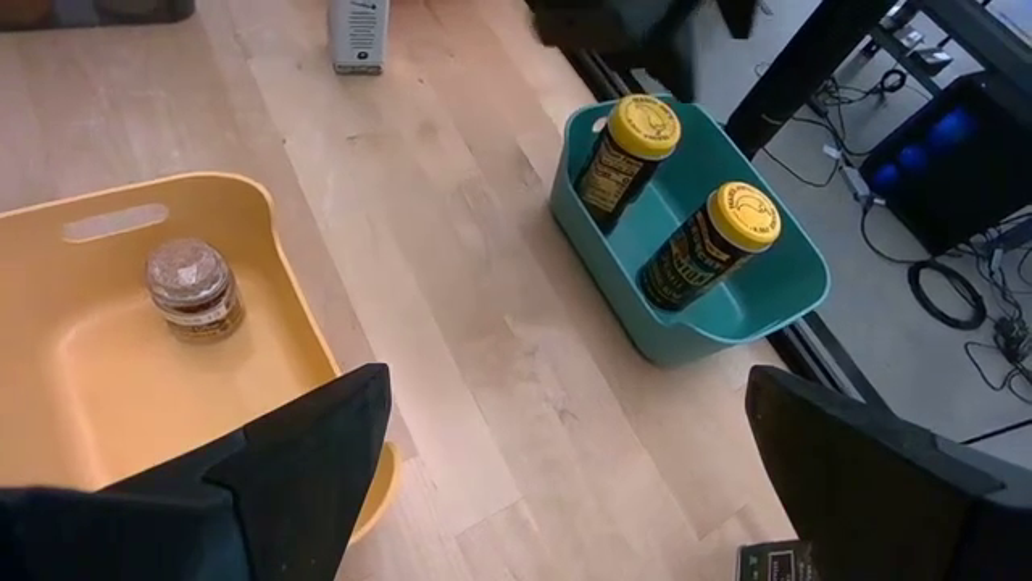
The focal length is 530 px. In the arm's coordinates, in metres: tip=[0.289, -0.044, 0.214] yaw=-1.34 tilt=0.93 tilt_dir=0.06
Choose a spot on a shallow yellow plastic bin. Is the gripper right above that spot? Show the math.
Shallow yellow plastic bin: at (120, 396)
Spot straight below the gripper: (451, 527)
Gap right in the image ≈ -0.186 m
Gap up in the image ≈ 0.057 m
Image right, in the arm's axes = (cos(yaw), sin(yaw)) = (cos(-1.34), sin(-1.34)) = (0.229, -0.973)
Image up, in the arm's axes = (-sin(yaw), cos(yaw)) = (0.973, 0.229)
Move = gap right × image right + gap up × image up = -0.186 × (0.229, -0.973) + 0.057 × (0.973, 0.229) = (0.013, 0.194) m
Target = tip + move = (0.289, -0.044) + (0.013, 0.194) = (0.302, 0.150) m
Length of the move = √(0.013² + 0.194²) = 0.194 m
Lined up (within 0.02 m)? 0.194 ≥ 0.02, so no
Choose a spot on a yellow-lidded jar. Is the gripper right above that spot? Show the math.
Yellow-lidded jar: at (639, 137)
Spot straight below the gripper: (451, 527)
Gap right in the image ≈ 0.096 m
Gap up in the image ≈ 0.225 m
Image right, in the arm's axes = (cos(yaw), sin(yaw)) = (cos(-1.34), sin(-1.34)) = (0.229, -0.973)
Image up, in the arm's axes = (-sin(yaw), cos(yaw)) = (0.973, 0.229)
Move = gap right × image right + gap up × image up = 0.096 × (0.229, -0.973) + 0.225 × (0.973, 0.229) = (0.241, -0.042) m
Target = tip + move = (0.289, -0.044) + (0.241, -0.042) = (0.530, -0.086) m
Length of the move = √(0.241² + (-0.042)²) = 0.245 m
Lined up (within 0.02 m)? 0.245 ≥ 0.02, so no
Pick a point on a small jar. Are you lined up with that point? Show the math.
Small jar: at (191, 283)
Spot straight below the gripper: (451, 527)
Gap right in the image ≈ -0.147 m
Gap up in the image ≈ 0.099 m
Image right, in the arm's axes = (cos(yaw), sin(yaw)) = (cos(-1.34), sin(-1.34)) = (0.229, -0.973)
Image up, in the arm's axes = (-sin(yaw), cos(yaw)) = (0.973, 0.229)
Move = gap right × image right + gap up × image up = -0.147 × (0.229, -0.973) + 0.099 × (0.973, 0.229) = (0.063, 0.166) m
Target = tip + move = (0.289, -0.044) + (0.063, 0.166) = (0.352, 0.122) m
Length of the move = √(0.063² + 0.166²) = 0.178 m
Lined up (within 0.02 m)? 0.178 ≥ 0.02, so no
